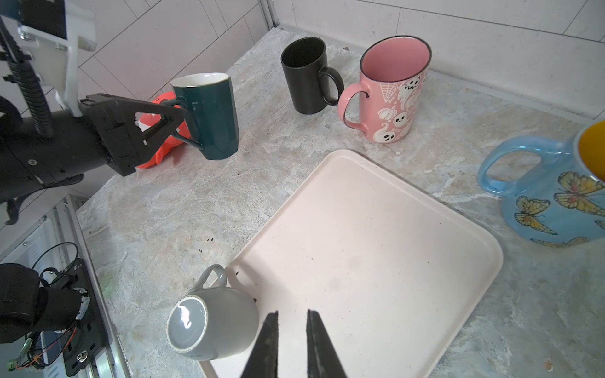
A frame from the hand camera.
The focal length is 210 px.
Operator: Would a hand coming straight in from the left edge of the frame pass the pink mug seen at x=394, y=63's horizontal position before reaching the handle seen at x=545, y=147's?
Robot: Yes
Operator: In which direction, left or right, would the pink mug seen at x=394, y=63 travel across the frame if it were brought toward the middle?
Robot: Left
Operator: If every pixel's x is replaced by image width minus x, does the handle then sit to the left or right of the dark green mug seen at x=202, y=91?
Robot: Left
Operator: Which way, right or left, would the blue butterfly mug seen at x=540, y=192 travel in the picture if someone kicked it straight at the dark green mug seen at x=202, y=91?
Robot: Left
